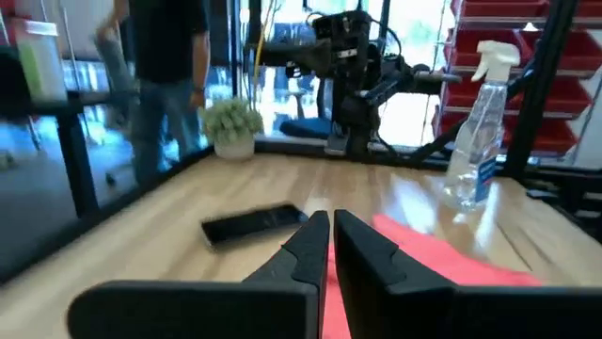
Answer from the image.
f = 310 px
Question: Camera-to-spot at pixel (301, 182) range in cm? A rough figure will do. Just the number.
Answer: 63

Question: Camera distance of the spot at pixel (490, 250) in cm? A rough figure will do. Just the number.
Answer: 43

Question: need distance the spot at pixel (485, 222) to the spot at pixel (318, 261)
In cm, please. A rough figure will do. Just the number.
Answer: 53

Question: Depth of the spot at pixel (31, 42) from the viewer in cm? A rough figure will do. Just the number.
Answer: 104

